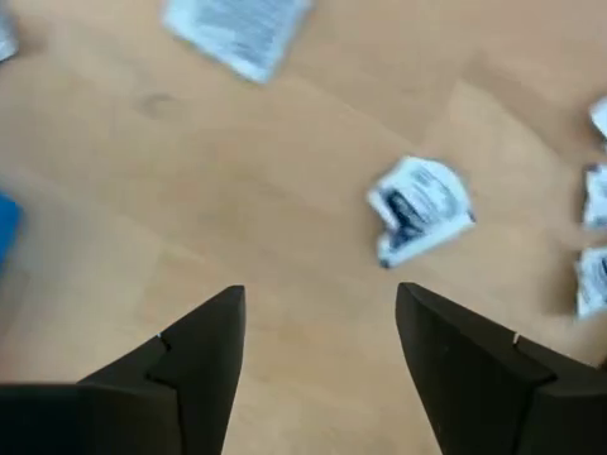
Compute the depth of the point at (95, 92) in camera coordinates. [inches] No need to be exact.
~7 inches.
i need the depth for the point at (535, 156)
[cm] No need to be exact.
~20 centimetres.
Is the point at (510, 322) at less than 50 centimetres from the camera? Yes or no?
Yes.
